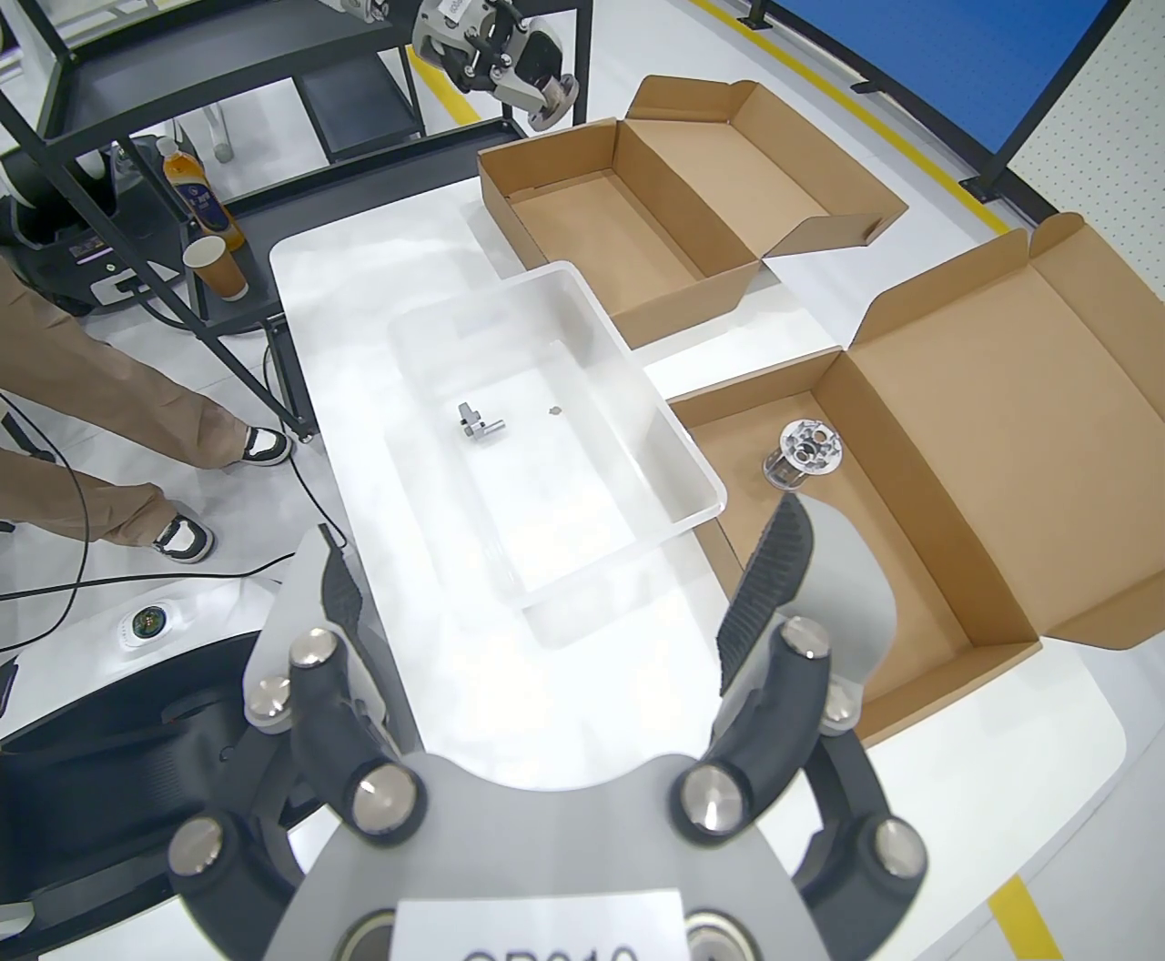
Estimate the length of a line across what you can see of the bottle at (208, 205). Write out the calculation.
Physical size ≈ 22.5 cm
Opposite edges: (159, 139), (239, 247)
Apparent size = √((239 − 159)² + (247 − 139)²) = 134 px
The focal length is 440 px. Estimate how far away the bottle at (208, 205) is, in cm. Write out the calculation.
Depth = focal length × physical size ÷ apparent size = 440 × 22.5 ÷ 134 = 73.9 cm
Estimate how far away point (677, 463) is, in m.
0.388
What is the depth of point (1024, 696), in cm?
37.4
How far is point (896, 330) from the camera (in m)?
0.428
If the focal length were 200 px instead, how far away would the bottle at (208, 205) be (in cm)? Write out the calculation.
Depth = focal length × physical size ÷ apparent size = 200 × 22.5 ÷ 134 = 33.6 cm
